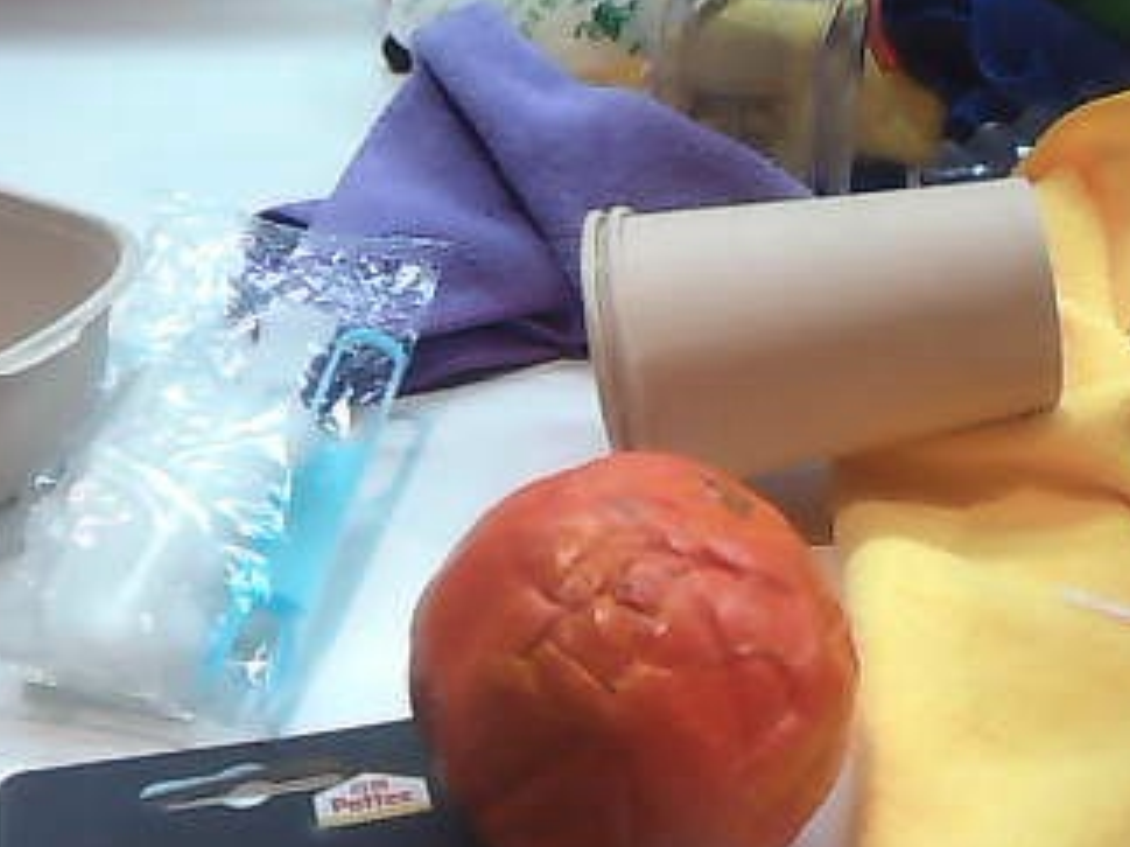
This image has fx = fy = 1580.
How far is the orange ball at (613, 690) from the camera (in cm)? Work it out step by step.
Real size ~ 7.0 cm
Edge pixels: (442, 766), (832, 593)
Apparent size = sqrt((832 - 442)**2 + (766 - 593)**2) = 427 px
Depth = focal length * real size / apparent size = 1580 * 7.0 / 427 = 25.9 cm
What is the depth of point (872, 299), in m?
0.344
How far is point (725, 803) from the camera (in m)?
0.245
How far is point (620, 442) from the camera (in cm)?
34.7
